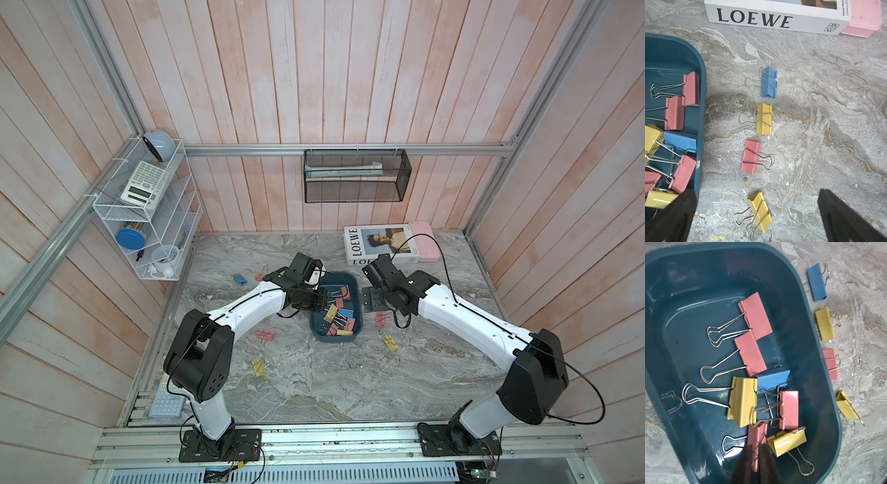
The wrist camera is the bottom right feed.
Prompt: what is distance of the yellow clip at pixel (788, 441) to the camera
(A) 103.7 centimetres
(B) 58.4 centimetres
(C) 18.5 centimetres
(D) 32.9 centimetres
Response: (C)

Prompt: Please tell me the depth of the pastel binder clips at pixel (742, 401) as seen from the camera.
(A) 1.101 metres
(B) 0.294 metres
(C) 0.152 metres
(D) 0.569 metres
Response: (C)

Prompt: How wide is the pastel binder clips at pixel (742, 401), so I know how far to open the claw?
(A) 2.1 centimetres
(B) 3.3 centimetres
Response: (B)

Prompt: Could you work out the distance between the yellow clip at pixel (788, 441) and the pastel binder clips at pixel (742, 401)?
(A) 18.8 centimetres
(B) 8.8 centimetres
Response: (B)

